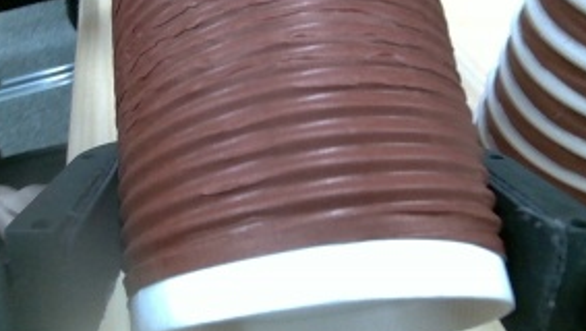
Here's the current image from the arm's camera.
how far away is the spot at 379,292 from the camera in this shot
(in centimetres) Answer in JSON. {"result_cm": 5.3}
Tell me if the spot at 90,267 is nearer to the camera than 9 cm. Answer in JSON. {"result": true}
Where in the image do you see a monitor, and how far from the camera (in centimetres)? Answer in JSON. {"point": null, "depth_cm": null}
Where in the image do you see any cup, and how far from the camera (in centimetres)? Answer in JSON. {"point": [286, 102], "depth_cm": 5.8}
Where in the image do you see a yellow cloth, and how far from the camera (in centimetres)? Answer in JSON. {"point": null, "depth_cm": null}
